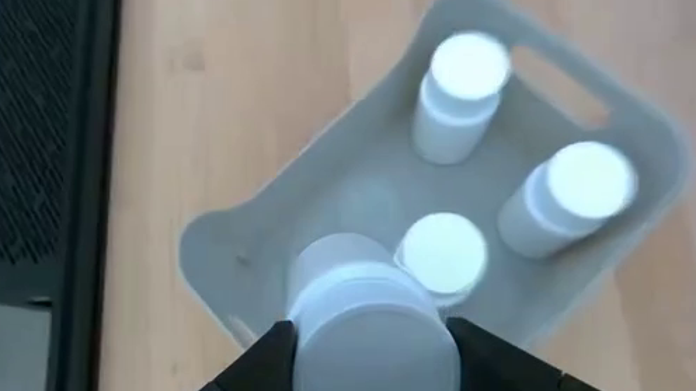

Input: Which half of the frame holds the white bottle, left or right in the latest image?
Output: Right
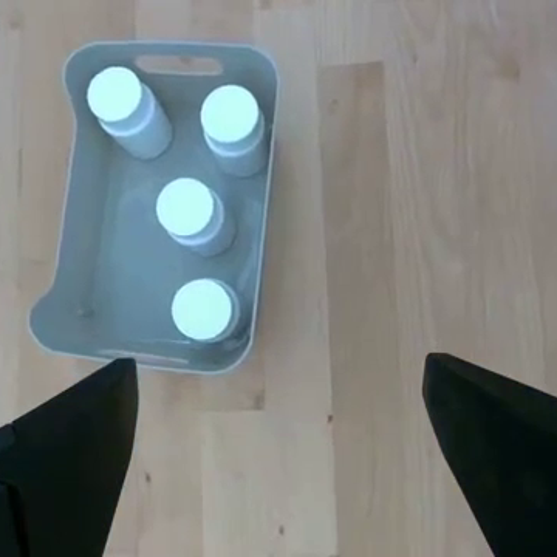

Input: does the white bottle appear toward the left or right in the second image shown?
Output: Left
